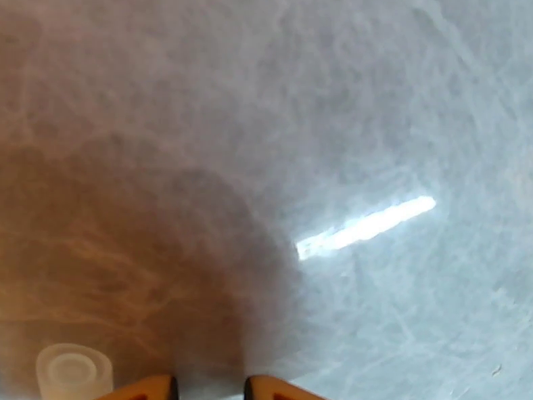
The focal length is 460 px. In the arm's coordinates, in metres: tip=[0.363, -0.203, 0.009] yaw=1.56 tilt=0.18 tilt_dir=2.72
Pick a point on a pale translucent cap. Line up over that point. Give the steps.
Pale translucent cap: pixel (75, 375)
Going straight down, the gripper lands at: (174, 373)
Error right in the image ≈ -0.021 m
Error up in the image ≈ 0.004 m
Image right, in the arm's axes = (cos(yaw), sin(yaw)) = (cos(1.56), sin(1.56)) = (0.011, 1.000)
Image up, in the arm's axes = (-sin(yaw), cos(yaw)) = (-1.000, 0.011)
Move = error right × image right + error up × image up = -0.021 × (0.011, 1.000) + 0.004 × (-1.000, 0.011) = (-0.004, -0.021) m
Goal = tip + move = (0.363, -0.203) + (-0.004, -0.021) = (0.359, -0.224) m
Distance to move = √((-0.004)² + (-0.021)²) = 0.021 m
Already lined up (within 0.02 m)? 0.021 ≥ 0.02, so no
